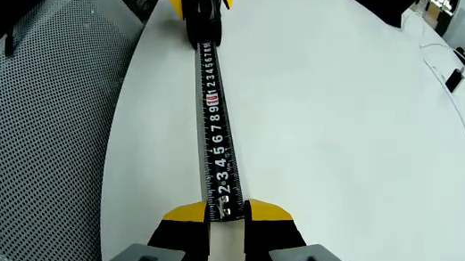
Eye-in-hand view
Question: To pick up the tape measure, how wide is it across?
Answer: 2.3 centimetres.

